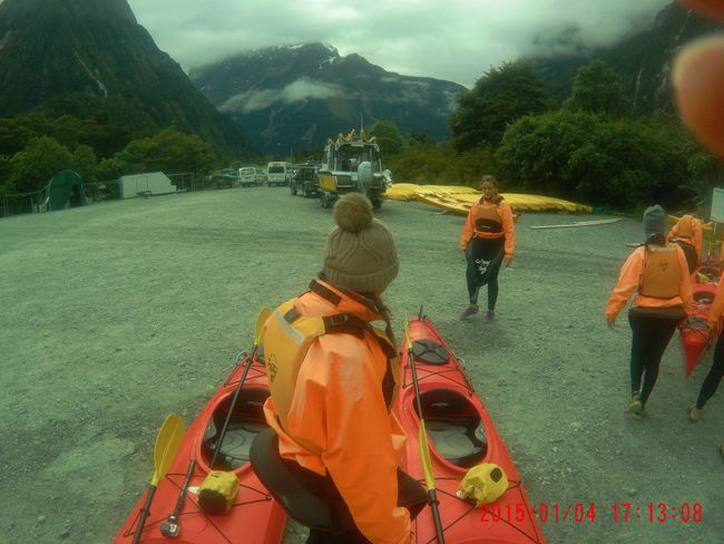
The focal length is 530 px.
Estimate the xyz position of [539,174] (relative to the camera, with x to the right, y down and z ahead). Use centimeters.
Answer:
(724, -397, 2152)

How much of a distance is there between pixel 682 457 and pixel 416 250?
26.1 ft

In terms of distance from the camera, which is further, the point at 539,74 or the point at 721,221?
the point at 539,74

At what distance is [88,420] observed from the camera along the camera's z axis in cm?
445

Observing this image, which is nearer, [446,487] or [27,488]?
[446,487]

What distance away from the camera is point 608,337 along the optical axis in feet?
20.5

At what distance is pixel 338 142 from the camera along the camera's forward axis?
18734 millimetres

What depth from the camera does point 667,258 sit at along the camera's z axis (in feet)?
13.0

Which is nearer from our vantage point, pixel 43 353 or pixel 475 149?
pixel 43 353

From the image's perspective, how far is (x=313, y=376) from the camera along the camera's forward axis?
1.51m

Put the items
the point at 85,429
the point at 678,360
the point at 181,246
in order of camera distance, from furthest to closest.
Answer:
the point at 181,246
the point at 678,360
the point at 85,429

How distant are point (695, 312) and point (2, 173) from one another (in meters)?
39.4

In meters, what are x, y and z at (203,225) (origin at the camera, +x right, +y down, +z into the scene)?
(-4.55, -1.32, 15.12)

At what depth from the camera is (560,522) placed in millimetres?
3227

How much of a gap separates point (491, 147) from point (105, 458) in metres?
26.0

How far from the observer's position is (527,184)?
72.6 ft

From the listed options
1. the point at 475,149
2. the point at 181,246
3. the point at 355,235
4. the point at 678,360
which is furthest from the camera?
the point at 475,149

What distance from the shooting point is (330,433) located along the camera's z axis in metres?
1.50

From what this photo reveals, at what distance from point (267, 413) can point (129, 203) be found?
83.2 feet

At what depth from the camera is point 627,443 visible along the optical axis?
405 centimetres

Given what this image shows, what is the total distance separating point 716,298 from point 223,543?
12.3 feet

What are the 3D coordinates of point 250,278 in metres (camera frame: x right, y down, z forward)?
(-1.90, 0.10, 8.96)

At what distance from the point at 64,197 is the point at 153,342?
22671mm
